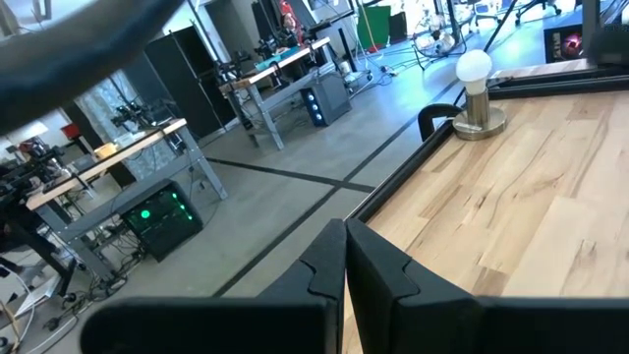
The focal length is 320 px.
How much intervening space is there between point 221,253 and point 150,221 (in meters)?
0.64

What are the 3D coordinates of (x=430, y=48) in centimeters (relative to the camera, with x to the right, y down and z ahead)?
(153.2, -176.5, 424.8)

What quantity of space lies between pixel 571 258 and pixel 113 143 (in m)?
2.90

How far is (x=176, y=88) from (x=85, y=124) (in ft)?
4.11

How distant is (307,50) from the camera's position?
3518 mm

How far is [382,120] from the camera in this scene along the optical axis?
3319 mm

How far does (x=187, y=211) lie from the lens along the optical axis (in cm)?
261.6

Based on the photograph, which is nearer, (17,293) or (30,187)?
(30,187)

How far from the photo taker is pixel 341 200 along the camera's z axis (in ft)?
7.53

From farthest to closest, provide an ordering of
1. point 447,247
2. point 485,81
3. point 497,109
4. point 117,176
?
point 117,176
point 497,109
point 485,81
point 447,247

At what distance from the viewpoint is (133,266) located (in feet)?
8.47

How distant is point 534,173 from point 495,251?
0.558 feet

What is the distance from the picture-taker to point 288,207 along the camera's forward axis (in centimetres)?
248.3

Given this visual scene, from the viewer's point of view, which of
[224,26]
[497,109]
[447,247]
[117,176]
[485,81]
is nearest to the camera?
[447,247]

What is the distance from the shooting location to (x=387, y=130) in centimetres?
304.1

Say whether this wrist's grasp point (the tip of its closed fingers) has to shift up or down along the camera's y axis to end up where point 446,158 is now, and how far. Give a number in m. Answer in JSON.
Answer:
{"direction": "up", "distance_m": 0.059}

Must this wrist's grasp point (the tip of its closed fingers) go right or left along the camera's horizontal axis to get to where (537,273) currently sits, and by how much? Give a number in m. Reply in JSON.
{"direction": "right", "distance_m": 0.225}

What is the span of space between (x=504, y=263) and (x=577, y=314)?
386mm

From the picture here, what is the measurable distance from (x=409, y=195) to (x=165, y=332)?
0.54 metres

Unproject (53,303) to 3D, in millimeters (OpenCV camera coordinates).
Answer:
(-2084, 974, 2497)

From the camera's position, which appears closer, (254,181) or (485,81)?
(485,81)

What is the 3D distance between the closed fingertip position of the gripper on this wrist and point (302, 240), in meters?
1.99

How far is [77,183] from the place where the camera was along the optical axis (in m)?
2.22

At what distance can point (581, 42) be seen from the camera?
1833 millimetres

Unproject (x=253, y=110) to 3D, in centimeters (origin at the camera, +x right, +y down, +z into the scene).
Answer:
(-79.3, -86.9, 397.5)

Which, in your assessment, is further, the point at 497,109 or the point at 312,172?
the point at 312,172

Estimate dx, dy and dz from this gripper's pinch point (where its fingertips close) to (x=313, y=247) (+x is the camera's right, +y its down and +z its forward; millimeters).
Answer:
(-11, -2, -27)
